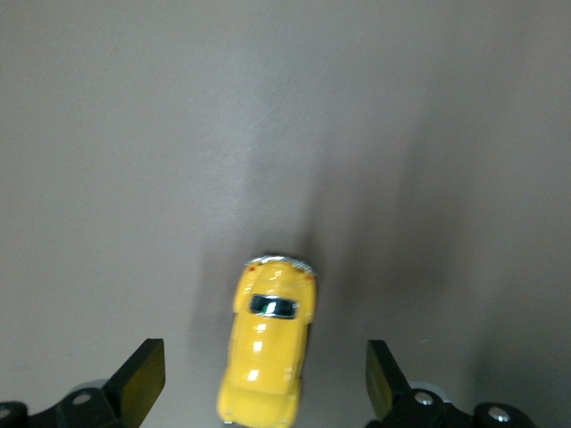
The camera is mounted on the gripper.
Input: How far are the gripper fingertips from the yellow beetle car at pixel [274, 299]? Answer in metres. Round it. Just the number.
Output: 0.03
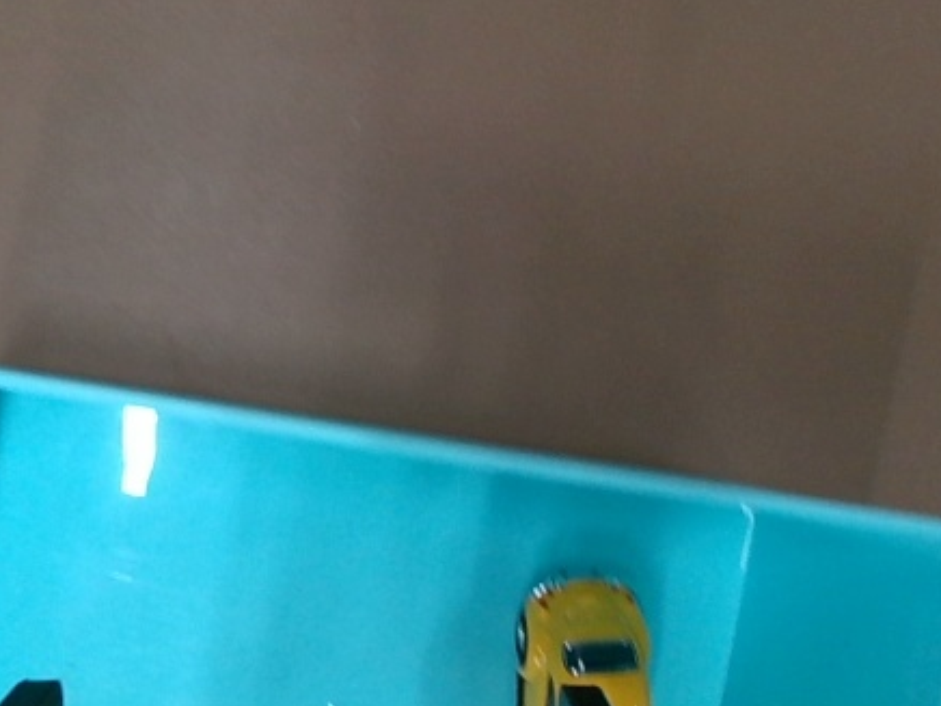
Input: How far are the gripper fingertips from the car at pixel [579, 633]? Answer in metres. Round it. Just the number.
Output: 0.14
